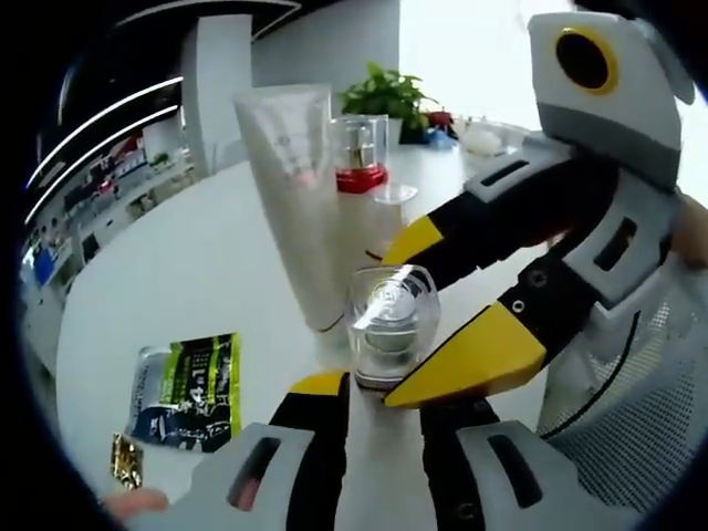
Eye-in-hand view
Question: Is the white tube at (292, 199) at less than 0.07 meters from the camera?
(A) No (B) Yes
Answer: A

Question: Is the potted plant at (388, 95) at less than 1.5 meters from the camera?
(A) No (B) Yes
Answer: B

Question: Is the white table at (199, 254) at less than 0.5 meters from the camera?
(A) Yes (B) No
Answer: A

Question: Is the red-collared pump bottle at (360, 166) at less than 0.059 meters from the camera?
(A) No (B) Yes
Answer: A

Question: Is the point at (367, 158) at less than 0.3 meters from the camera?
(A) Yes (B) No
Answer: A

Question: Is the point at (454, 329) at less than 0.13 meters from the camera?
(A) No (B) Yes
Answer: A

